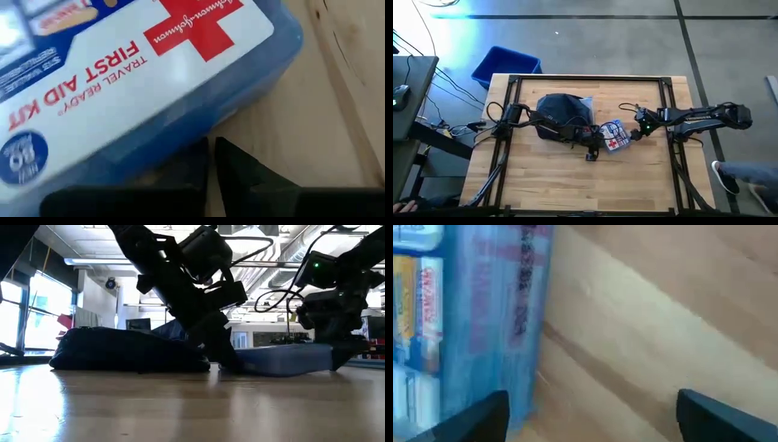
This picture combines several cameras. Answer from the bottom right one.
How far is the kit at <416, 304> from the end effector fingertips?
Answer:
2.8 inches.
